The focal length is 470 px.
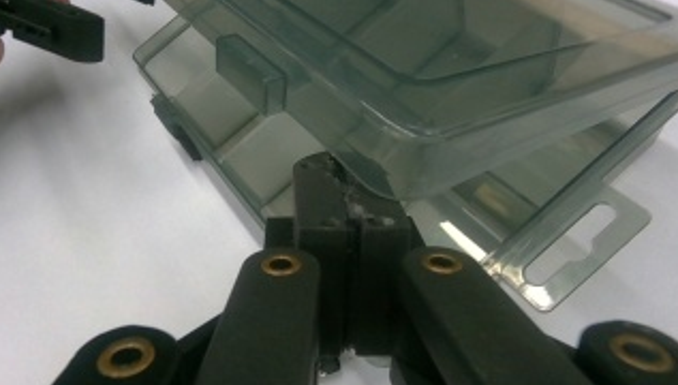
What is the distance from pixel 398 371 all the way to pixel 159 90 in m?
0.183

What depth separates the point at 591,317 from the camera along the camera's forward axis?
161 mm

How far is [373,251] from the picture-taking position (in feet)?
0.268

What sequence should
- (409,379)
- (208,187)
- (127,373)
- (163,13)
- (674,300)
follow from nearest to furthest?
(127,373) → (409,379) → (674,300) → (208,187) → (163,13)

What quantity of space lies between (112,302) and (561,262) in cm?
19.2

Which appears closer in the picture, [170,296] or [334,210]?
[334,210]

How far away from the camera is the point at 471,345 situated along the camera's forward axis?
0.197 feet

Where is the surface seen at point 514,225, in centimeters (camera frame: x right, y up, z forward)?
(6.4, -1.2, 17.8)

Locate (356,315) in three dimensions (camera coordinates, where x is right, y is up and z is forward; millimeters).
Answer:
(3, -22, 83)

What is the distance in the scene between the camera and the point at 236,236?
0.212 meters

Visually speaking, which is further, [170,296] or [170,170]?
[170,170]

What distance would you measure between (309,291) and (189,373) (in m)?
0.020

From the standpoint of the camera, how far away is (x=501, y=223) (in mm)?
181

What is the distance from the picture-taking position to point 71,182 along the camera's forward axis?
0.262 meters

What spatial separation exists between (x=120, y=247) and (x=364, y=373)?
140mm

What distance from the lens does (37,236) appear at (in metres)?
0.251

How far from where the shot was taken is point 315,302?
67 millimetres

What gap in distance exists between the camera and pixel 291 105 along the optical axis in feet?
0.330

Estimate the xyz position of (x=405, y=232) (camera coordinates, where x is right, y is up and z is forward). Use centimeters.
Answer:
(1.1, -0.7, 8.2)

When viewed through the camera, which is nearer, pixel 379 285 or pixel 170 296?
pixel 379 285

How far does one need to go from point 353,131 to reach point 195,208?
157 mm

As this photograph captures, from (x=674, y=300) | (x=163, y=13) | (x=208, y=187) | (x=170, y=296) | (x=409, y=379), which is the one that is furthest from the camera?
(x=163, y=13)

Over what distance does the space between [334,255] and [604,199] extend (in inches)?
3.81
